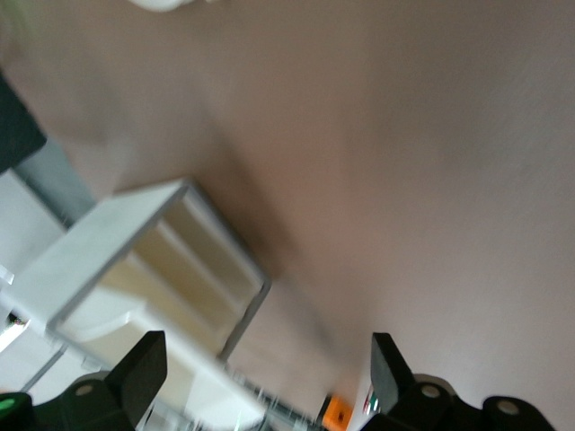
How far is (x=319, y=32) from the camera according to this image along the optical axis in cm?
30.1

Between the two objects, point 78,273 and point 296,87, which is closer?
point 296,87

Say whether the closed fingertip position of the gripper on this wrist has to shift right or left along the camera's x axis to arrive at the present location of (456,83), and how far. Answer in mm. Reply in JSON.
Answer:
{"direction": "right", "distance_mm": 142}

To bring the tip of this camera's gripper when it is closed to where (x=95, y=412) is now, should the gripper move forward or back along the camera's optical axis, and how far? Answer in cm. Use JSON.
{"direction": "back", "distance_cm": 7.2}

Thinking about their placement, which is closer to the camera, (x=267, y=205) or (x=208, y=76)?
(x=208, y=76)

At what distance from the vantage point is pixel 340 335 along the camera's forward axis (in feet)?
2.396

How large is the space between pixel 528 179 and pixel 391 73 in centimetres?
15.0

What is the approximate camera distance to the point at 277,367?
1.195m

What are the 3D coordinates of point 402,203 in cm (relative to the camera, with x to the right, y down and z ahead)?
(12.6, -1.8, 38.9)

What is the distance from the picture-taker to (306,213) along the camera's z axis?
490mm

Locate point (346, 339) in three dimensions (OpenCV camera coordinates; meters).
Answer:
(0.118, 0.253, 0.729)

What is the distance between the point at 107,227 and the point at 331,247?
1.221 feet

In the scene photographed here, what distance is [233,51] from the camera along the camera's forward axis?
1.178 ft

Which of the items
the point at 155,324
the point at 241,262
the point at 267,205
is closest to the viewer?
the point at 155,324

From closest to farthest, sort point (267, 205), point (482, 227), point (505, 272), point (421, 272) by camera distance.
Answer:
point (482, 227) < point (505, 272) < point (421, 272) < point (267, 205)

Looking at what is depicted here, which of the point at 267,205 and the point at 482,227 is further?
the point at 267,205

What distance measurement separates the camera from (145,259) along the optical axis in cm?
54.1

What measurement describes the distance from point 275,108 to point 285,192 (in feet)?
0.425

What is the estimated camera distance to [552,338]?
419mm

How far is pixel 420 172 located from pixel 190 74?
11.30 inches

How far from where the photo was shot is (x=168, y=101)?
1.535ft

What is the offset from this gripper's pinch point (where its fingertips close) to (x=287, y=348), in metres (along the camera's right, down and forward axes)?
(0.004, 0.303, 0.816)

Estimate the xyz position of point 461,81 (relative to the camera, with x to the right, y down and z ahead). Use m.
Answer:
(0.134, -0.108, 0.271)

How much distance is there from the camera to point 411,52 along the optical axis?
0.899 feet

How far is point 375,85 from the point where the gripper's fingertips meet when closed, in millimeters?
247

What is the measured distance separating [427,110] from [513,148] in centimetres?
7.7

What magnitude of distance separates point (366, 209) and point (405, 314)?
22.1 centimetres
